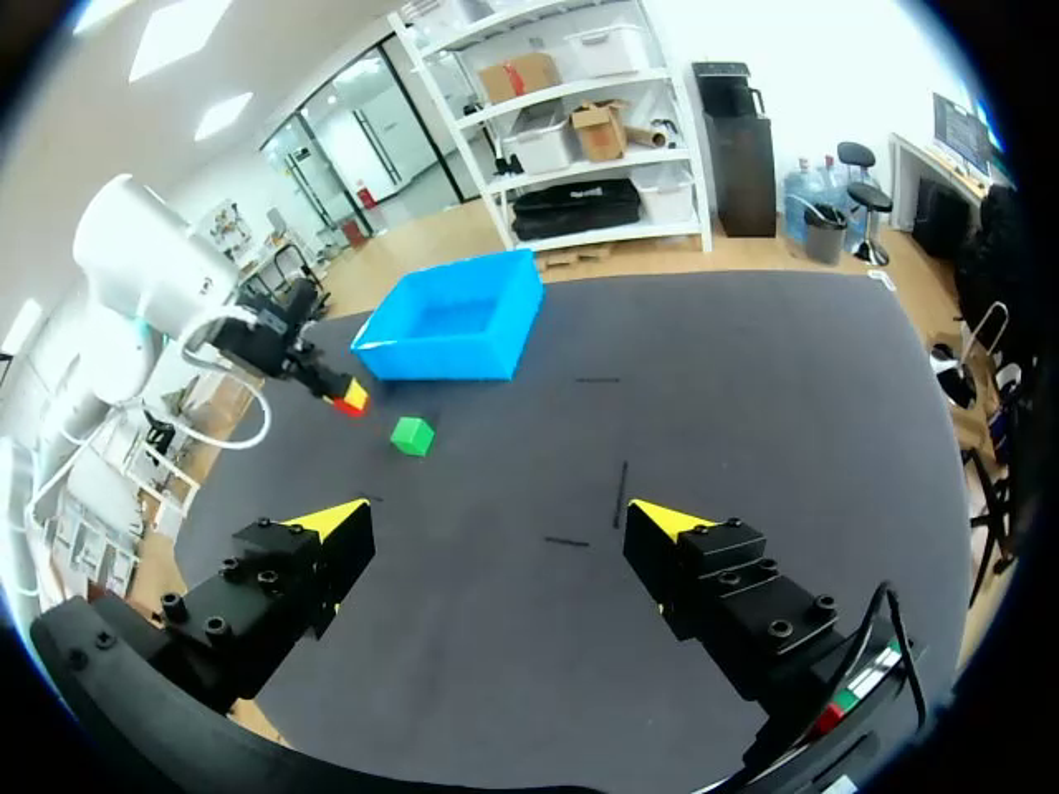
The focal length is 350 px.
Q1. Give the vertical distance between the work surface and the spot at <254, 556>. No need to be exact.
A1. It's 9 inches up.

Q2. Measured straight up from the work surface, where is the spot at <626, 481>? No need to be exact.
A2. Its height is 0 inches.

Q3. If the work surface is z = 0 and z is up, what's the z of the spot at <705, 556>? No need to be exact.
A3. It's 7 inches up.

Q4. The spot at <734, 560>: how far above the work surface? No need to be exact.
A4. It's 7 inches up.

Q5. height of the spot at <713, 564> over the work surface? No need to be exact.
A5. It's 7 inches up.

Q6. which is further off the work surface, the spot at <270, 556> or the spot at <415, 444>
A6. The spot at <270, 556> is higher.

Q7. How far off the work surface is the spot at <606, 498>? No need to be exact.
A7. Its height is 0 inches.

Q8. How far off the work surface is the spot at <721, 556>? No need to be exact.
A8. It's 7 inches up.

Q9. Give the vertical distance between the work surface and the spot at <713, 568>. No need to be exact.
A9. It's 7 inches up.

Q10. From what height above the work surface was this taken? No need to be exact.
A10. It's 10 inches up.

